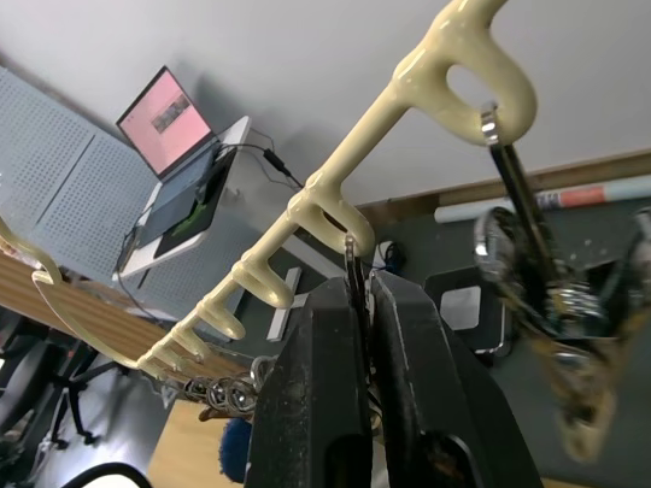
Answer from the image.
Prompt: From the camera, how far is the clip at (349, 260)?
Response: 10 cm.

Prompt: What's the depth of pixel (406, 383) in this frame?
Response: 7 cm.

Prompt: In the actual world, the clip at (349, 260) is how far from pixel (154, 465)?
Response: 64 cm.

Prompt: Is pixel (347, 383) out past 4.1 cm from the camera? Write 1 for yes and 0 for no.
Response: 1

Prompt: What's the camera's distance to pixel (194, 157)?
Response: 124 cm.

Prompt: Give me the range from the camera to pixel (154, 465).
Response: 62 cm.

